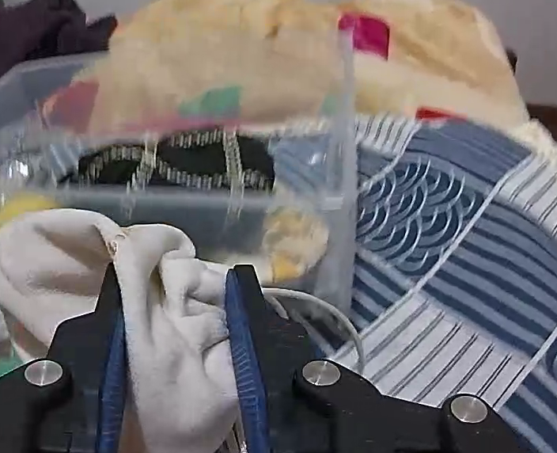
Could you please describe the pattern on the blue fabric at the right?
It has a patchwork-like design of stripes and overlapping curved, scale-like arcs in blue and white.

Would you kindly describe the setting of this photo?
It looks like an indoor scene, with things resting on what appears to be a bed or another surface covered in fabric.

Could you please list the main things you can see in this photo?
I can see a gripper holding a white cloth item, a clear plastic container with some items in it, a patterned bedspread, and some other fabrics behind.

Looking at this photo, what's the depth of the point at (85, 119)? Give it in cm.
About 35.0 cm from the camera.

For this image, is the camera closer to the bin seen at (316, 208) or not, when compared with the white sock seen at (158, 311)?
No.

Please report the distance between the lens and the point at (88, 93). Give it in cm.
33.4 cm from the camera.

